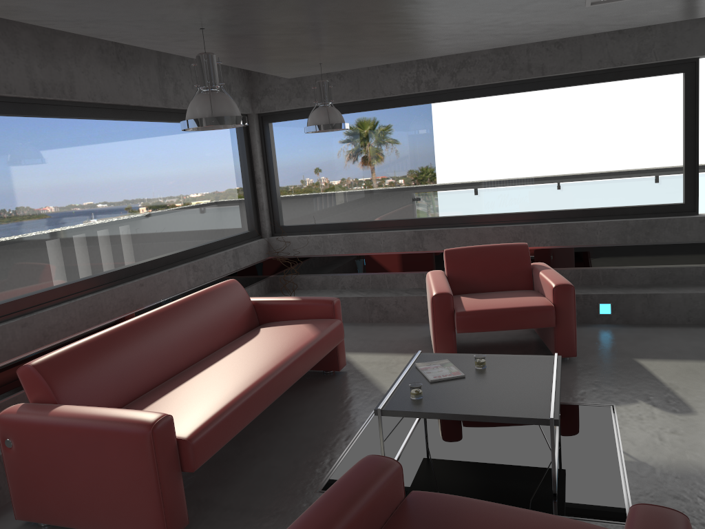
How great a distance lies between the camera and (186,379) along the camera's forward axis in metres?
4.02

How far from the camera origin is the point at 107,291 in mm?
4911

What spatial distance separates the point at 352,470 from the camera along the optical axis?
2302 millimetres

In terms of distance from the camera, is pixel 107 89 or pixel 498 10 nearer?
pixel 498 10

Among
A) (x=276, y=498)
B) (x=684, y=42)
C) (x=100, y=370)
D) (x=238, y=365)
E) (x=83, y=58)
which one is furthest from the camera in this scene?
(x=684, y=42)

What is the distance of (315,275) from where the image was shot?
740 cm

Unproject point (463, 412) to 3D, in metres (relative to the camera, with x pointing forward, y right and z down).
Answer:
(3.31, 0.60, 0.80)

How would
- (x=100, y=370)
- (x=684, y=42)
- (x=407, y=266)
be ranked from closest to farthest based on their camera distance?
(x=100, y=370) < (x=684, y=42) < (x=407, y=266)

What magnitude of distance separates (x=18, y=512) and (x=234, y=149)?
467 centimetres

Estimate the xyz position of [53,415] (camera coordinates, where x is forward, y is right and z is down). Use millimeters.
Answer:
(3152, -1544, 780)

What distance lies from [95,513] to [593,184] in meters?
5.42

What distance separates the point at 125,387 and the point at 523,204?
14.9 feet

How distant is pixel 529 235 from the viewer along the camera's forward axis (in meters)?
6.47

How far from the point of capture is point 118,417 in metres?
3.04

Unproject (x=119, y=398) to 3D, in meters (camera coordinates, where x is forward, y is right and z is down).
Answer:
(3.74, -1.43, 0.82)

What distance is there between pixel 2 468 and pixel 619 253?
5.60 metres

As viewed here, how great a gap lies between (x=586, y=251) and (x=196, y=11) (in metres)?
4.67

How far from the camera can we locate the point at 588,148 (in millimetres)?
6291

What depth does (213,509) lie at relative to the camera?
3.36 m

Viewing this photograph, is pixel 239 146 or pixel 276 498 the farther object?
pixel 239 146

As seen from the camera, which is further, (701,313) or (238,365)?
(701,313)

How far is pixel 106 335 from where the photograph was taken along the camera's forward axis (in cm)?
386

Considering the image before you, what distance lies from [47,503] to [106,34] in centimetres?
258
